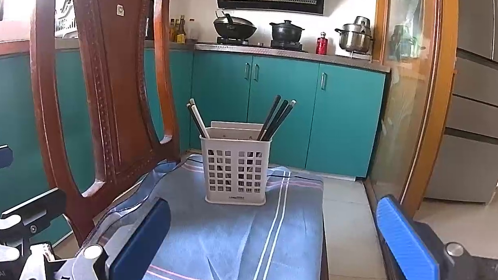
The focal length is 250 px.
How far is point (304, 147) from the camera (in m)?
1.616
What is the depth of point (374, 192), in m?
1.368
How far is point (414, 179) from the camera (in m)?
0.898
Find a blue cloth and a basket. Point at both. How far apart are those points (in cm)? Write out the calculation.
Blue cloth: at (233, 274), depth ≈ 32.5 cm
Basket: at (235, 159), depth ≈ 49.3 cm
Gap across the image ≈ 15.9 cm
Depth gap = 49.3 - 32.5 = 16.8 cm
Distance = sqrt(gap across the image^2 + depth gap^2) = sqrt(15.9^2 + 16.8^2) = 23.1 cm
